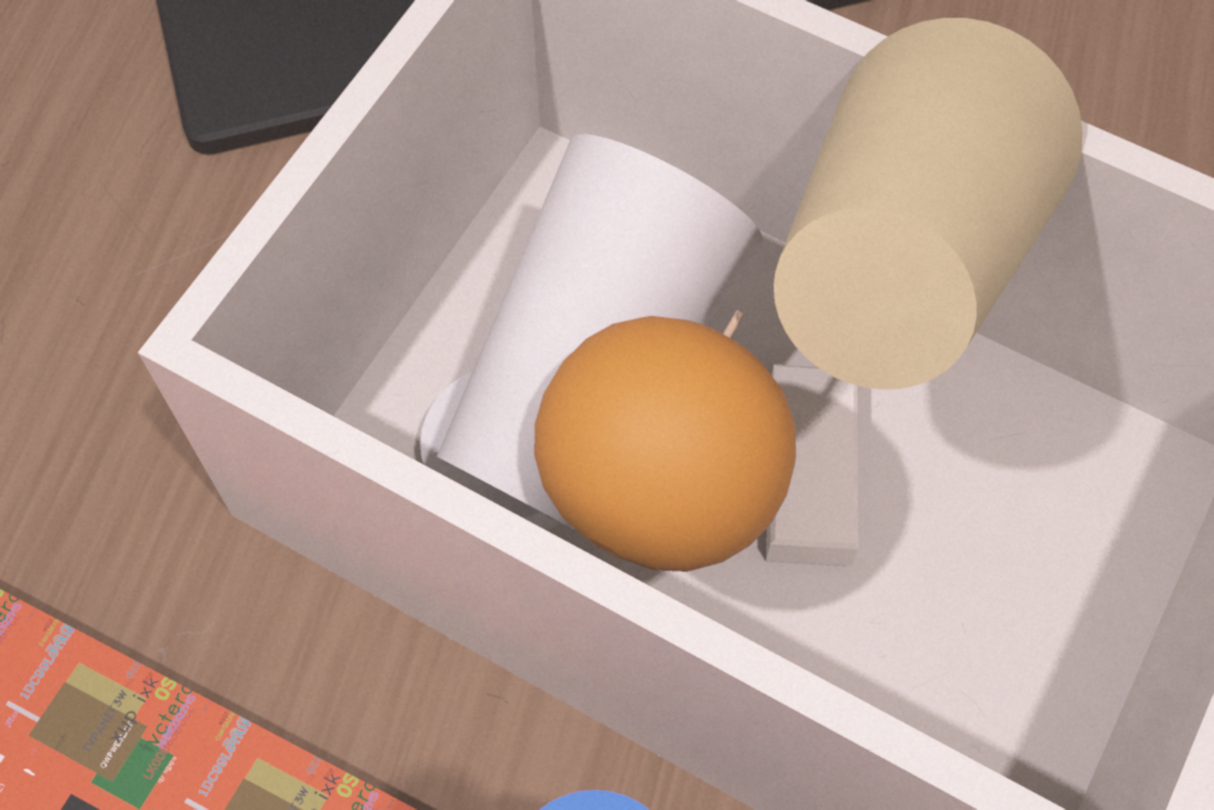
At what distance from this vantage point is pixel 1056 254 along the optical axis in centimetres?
50.7

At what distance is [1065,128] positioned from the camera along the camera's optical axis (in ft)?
1.457

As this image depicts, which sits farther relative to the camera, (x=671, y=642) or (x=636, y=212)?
(x=636, y=212)

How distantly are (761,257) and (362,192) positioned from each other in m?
0.162

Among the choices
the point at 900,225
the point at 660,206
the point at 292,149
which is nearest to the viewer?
the point at 900,225

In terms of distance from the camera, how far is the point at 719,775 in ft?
1.588

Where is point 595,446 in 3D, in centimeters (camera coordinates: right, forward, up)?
(-0.3, 40.4, -1.1)

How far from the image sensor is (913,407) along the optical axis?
555 mm

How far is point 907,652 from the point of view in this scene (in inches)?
20.32

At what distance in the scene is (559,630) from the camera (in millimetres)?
442

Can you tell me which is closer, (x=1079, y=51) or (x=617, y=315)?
(x=617, y=315)

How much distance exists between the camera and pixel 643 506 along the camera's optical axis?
403 mm

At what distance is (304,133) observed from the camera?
60.9 centimetres

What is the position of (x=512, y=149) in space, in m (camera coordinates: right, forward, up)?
(-0.035, 0.592, 0.096)

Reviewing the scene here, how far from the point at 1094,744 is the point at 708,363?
20.0 centimetres

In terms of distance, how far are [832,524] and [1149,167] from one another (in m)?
0.148

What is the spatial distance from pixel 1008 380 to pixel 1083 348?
0.030 metres
